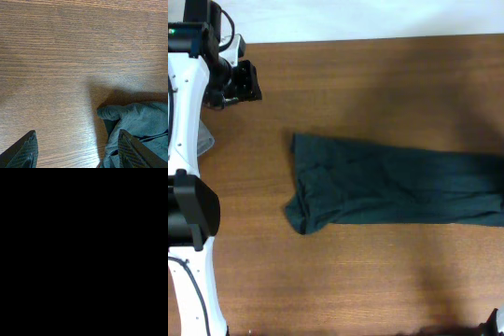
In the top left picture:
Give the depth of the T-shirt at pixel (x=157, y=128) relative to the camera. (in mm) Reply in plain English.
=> The T-shirt at pixel (x=157, y=128) lies at roughly 291 mm from the camera.
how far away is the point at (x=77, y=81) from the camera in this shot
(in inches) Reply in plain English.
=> From the viewpoint of this photo, the point at (x=77, y=81) is 9.6 in away.
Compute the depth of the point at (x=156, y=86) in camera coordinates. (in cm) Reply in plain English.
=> The depth of the point at (x=156, y=86) is 28.8 cm.
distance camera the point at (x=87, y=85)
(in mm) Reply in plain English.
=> From the viewpoint of this photo, the point at (x=87, y=85) is 251 mm away.
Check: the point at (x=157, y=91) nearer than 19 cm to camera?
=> no
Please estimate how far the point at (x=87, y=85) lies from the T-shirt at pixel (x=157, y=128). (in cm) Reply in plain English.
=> The direct distance between the point at (x=87, y=85) and the T-shirt at pixel (x=157, y=128) works out to 16.3 cm.
